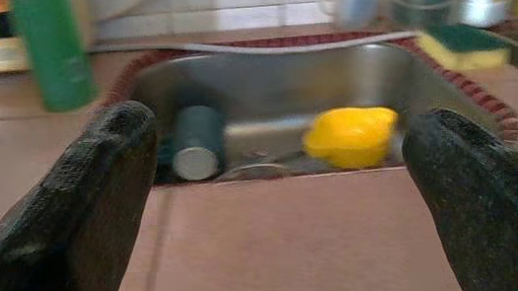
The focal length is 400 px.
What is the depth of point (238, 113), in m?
0.65
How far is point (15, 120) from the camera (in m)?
0.42
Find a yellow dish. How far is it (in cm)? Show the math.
Position in the image: (351, 137)
Edge pixels: (304, 138), (390, 138)
Size in the image = 390 − 304 = 86 px
Real size ≈ 11.5 cm
Depth = focal length × real size ÷ size in the image = 400 × 11.5 ÷ 86 = 53.5 cm
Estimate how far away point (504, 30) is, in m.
0.61
